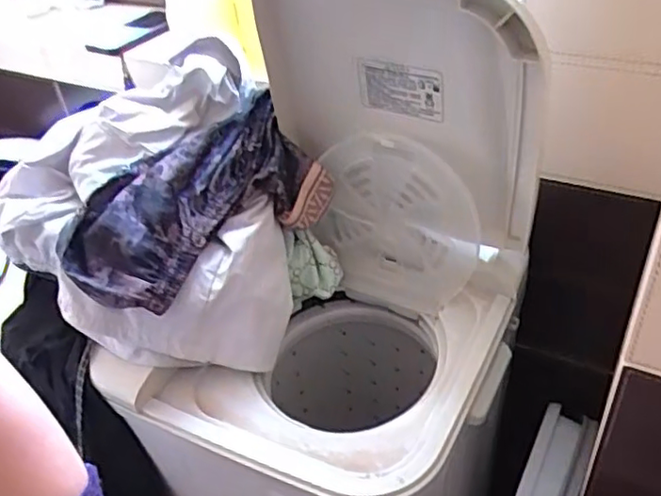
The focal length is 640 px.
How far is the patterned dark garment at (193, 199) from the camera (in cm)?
70.2
